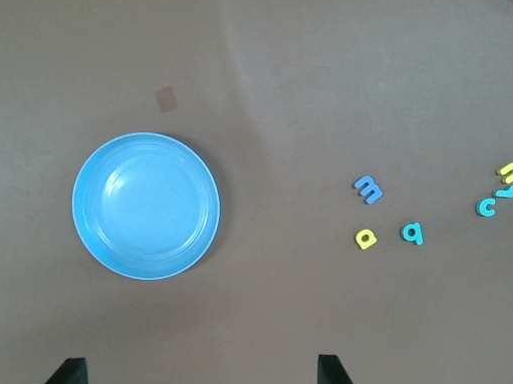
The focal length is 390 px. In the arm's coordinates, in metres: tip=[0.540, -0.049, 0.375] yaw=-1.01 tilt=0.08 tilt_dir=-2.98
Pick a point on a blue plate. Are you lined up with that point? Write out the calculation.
Blue plate: at (144, 198)
Where the gripper would land: (230, 217)
Error right in the picture ≈ -0.118 m
Error up in the picture ≈ 0.030 m
Picture right, in the arm's axes = (cos(yaw), sin(yaw)) = (cos(-1.01), sin(-1.01)) = (0.532, -0.847)
Picture up, in the arm's axes = (-sin(yaw), cos(yaw)) = (0.847, 0.532)
Move = error right × picture right + error up × picture up = -0.118 × (0.532, -0.847) + 0.030 × (0.847, 0.532) = (-0.037, 0.116) m
Goal = tip + move = (0.540, -0.049) + (-0.037, 0.116) = (0.503, 0.067) m
Length of the move = √((-0.037)² + 0.116²) = 0.122 m
Lined up (within 0.02 m)? 0.122 ≥ 0.02, so no
